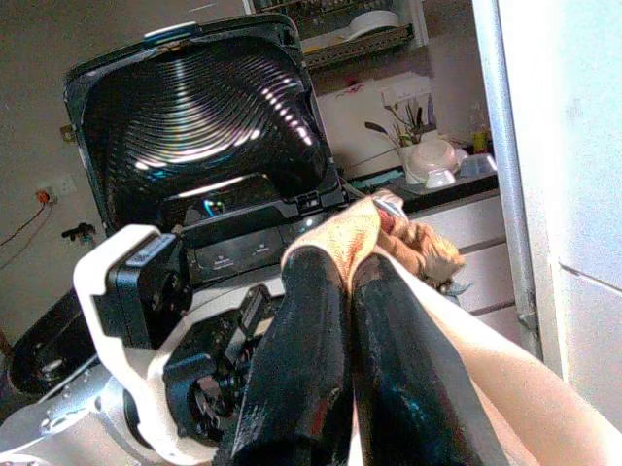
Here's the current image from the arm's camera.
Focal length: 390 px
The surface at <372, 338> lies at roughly 67 mm from the camera.
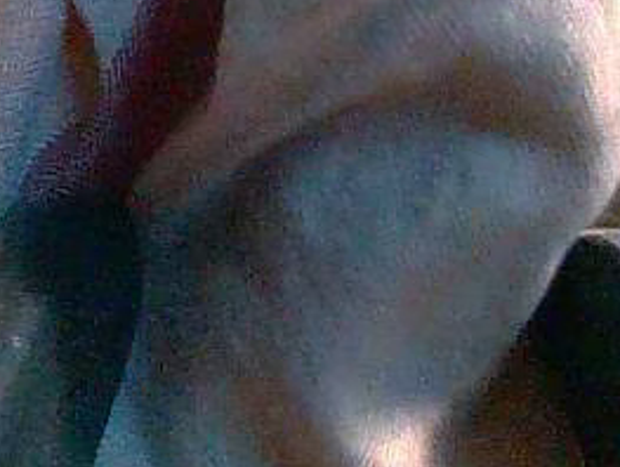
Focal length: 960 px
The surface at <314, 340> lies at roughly 84 mm from the camera.
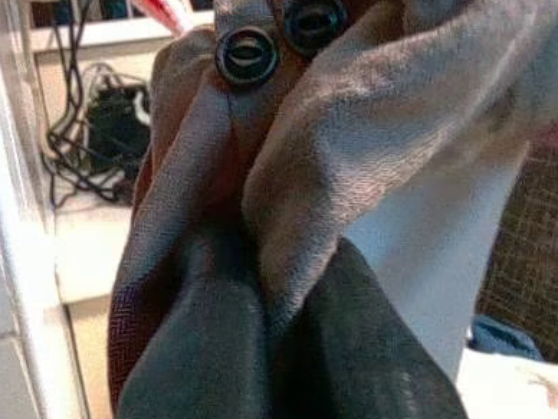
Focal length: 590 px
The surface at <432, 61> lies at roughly 71 mm from the camera.
